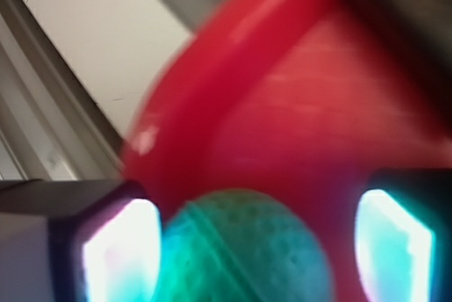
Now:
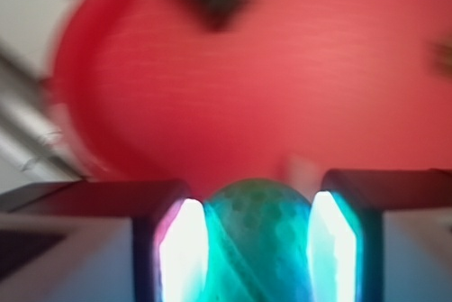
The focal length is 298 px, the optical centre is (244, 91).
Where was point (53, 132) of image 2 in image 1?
hidden
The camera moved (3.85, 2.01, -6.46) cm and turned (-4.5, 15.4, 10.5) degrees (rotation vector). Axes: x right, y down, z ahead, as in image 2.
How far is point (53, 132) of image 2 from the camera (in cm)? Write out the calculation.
In image 1: hidden, so can't triangulate
Depth: about 15.3 cm
